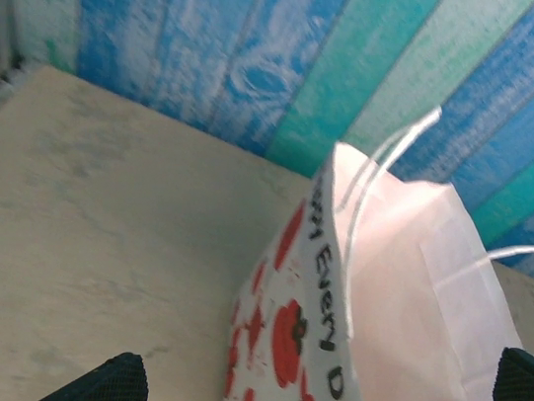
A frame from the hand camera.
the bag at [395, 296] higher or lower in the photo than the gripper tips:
higher
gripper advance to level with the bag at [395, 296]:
22.6 cm
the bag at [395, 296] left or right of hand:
right
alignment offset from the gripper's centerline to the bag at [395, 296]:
right: 7.1 cm, then down: 14.0 cm
